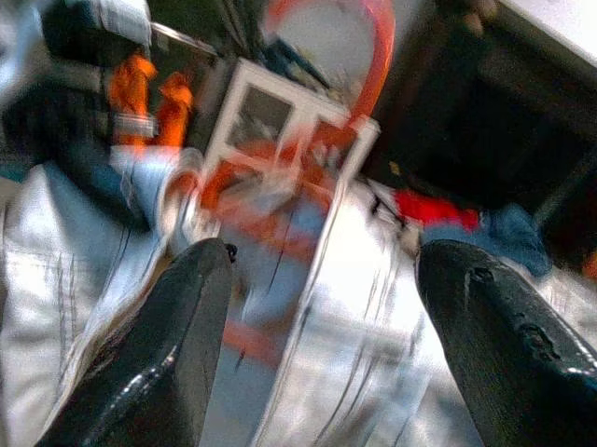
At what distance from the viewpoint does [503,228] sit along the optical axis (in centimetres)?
93.4

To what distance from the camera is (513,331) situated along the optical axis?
0.208 ft

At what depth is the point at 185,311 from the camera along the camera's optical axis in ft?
0.217

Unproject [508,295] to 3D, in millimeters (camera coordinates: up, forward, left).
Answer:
(-14, 68, -38)

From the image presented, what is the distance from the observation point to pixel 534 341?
60 millimetres

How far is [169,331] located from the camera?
62 mm

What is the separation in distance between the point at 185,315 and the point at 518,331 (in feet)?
0.185

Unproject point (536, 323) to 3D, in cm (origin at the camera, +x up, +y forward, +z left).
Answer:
(-1.8, 6.2, -4.0)

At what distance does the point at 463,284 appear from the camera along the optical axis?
0.258 feet

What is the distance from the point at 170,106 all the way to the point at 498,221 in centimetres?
85.6

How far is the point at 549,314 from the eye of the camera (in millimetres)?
63

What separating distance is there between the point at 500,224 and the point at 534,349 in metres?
0.994

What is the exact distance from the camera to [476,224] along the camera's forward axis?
96.1cm

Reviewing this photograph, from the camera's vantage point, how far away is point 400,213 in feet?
3.252

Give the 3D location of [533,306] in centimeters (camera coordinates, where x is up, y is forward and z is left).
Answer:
(-1.5, 6.5, -4.1)
